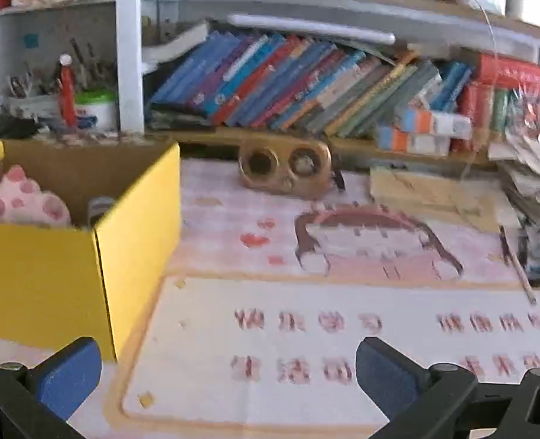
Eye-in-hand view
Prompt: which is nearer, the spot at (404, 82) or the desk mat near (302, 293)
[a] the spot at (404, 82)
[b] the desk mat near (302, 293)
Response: [b] the desk mat near (302, 293)

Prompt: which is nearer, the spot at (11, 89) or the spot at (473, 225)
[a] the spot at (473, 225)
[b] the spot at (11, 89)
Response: [a] the spot at (473, 225)

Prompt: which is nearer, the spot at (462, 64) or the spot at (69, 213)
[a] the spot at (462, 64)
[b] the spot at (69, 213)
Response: [b] the spot at (69, 213)

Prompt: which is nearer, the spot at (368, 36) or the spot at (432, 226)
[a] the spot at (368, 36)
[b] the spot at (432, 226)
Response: [b] the spot at (432, 226)

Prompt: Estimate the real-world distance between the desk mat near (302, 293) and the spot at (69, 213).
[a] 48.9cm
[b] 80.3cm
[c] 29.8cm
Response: [c] 29.8cm

